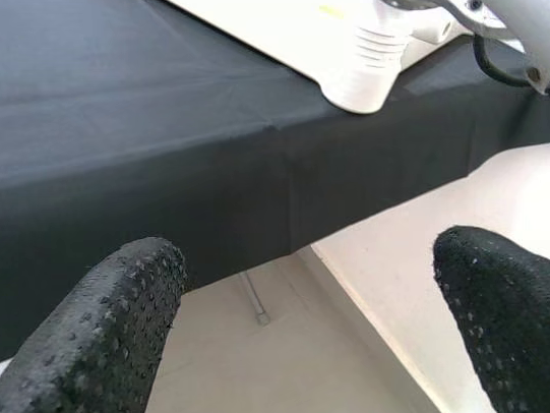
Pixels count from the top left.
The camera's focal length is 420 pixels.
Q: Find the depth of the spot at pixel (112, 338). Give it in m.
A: 0.065 m.
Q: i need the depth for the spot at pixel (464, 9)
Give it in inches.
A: 7.3 in.
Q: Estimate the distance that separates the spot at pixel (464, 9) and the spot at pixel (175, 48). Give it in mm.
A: 218 mm.
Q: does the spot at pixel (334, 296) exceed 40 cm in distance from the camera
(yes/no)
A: Yes.
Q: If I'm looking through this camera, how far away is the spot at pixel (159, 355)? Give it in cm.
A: 8.6 cm.
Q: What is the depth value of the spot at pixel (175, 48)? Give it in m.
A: 0.326 m.
